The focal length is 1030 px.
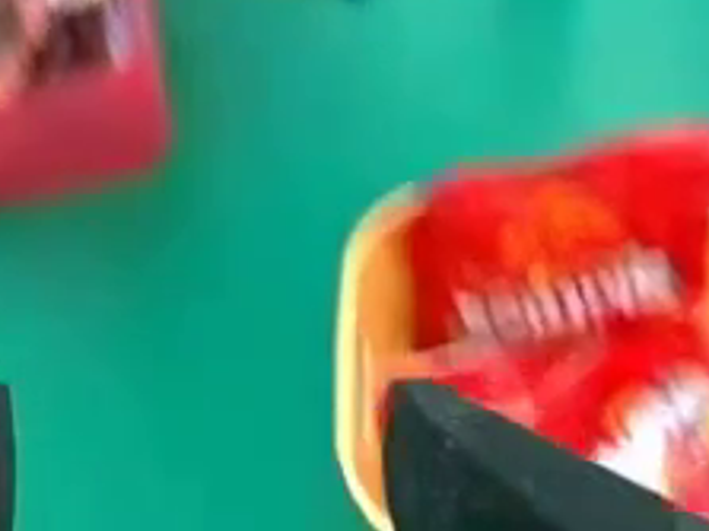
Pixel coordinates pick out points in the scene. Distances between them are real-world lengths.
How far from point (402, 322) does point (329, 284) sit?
4.5cm

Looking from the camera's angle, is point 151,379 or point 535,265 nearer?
point 535,265

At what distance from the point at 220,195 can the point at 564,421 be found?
0.15 meters

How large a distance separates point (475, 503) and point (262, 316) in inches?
10.69

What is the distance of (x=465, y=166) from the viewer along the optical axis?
0.38 metres

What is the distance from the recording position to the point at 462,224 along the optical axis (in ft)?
0.97

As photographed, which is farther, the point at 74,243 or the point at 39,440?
the point at 74,243

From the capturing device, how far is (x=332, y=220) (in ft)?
1.23

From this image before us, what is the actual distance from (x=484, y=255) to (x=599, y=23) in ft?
0.47

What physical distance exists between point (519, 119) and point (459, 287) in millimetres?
98

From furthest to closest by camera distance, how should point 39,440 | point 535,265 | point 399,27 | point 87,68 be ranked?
point 399,27
point 87,68
point 39,440
point 535,265

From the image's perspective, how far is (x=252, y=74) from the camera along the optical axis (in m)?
0.41

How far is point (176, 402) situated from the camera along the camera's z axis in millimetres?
344

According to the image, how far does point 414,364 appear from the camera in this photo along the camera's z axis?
32.1 cm

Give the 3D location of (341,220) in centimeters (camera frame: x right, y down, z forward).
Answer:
(-0.6, -1.6, 37.4)

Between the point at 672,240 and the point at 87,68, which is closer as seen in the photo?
the point at 672,240

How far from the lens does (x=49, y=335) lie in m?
0.36

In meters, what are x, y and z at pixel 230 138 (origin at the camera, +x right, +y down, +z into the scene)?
(-0.048, -0.049, 0.398)

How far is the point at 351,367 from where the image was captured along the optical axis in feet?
0.92

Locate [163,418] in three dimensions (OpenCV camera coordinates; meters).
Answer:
(-0.063, 0.051, 0.341)

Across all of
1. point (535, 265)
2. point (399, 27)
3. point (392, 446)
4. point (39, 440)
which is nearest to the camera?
point (392, 446)

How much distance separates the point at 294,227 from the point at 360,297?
0.09 metres

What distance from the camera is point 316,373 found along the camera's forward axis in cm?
34.6
